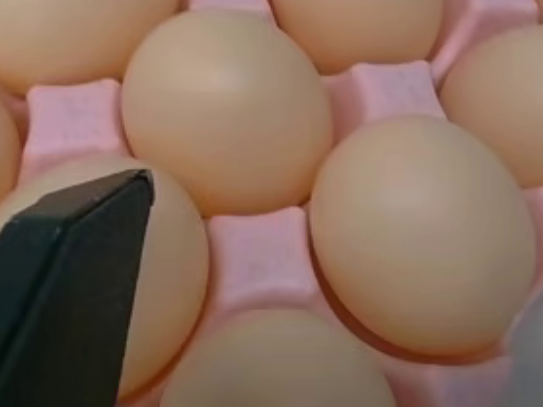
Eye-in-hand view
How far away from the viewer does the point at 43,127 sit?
148 millimetres
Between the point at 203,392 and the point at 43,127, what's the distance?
61 millimetres
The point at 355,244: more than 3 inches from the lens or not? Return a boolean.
true
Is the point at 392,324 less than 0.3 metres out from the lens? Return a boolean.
true
